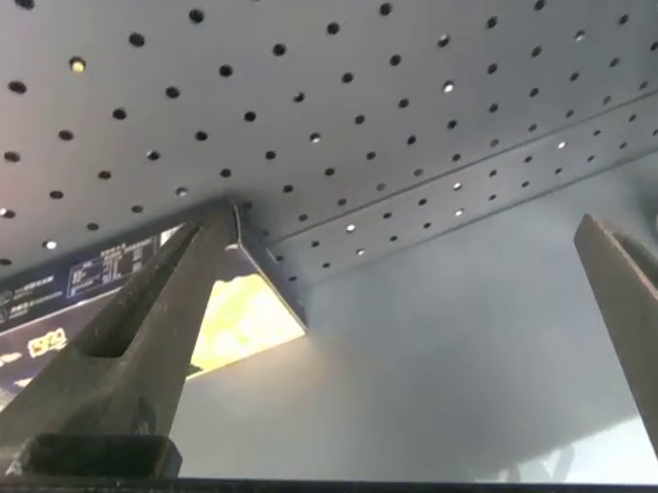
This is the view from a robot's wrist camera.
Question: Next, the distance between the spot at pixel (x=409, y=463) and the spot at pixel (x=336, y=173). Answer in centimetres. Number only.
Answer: 16.4

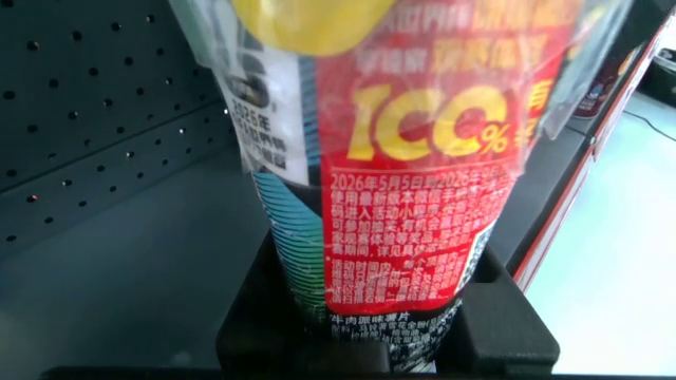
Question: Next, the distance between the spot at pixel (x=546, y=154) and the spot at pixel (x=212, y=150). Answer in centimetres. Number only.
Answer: 40.1

